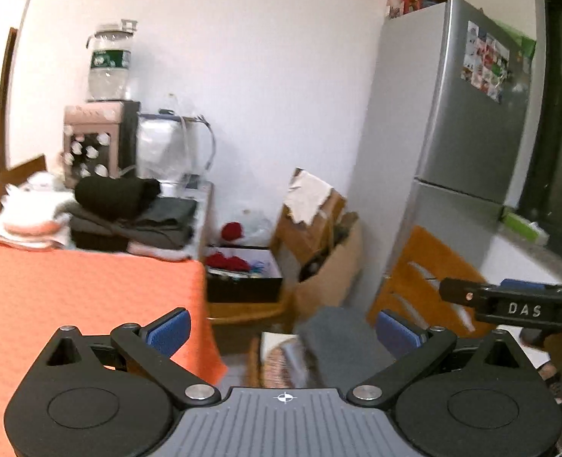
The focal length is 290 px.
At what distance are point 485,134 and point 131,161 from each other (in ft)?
4.796

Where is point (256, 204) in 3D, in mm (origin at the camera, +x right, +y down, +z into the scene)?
(-118, -115, 1361)

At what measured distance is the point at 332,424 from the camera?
0.048m

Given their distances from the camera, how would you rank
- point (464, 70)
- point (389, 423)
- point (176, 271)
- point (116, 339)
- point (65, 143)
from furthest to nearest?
point (65, 143)
point (464, 70)
point (176, 271)
point (116, 339)
point (389, 423)

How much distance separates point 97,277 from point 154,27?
3.587 ft

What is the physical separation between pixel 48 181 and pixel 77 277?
0.666 m

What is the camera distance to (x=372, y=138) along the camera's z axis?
4.010ft

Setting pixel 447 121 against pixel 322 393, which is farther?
pixel 447 121

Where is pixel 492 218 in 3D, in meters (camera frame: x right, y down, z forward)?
(0.963, -0.059, 1.046)

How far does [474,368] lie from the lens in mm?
59

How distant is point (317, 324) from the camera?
80.5 cm

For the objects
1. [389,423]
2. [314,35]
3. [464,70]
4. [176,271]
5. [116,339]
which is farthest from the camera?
[314,35]

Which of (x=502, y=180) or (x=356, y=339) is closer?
(x=356, y=339)

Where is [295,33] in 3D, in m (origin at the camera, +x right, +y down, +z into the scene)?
(0.061, -0.890, 1.086)

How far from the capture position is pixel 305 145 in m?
1.302

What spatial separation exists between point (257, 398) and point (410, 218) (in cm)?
102.2

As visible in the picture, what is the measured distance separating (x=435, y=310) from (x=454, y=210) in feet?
1.599

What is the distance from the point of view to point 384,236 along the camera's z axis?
1095 millimetres

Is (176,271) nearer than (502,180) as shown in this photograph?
Yes

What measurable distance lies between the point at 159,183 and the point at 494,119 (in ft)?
3.992

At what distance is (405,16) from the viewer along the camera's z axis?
0.921 metres

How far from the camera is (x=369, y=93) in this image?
4.118ft

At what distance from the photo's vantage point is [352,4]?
1058 millimetres
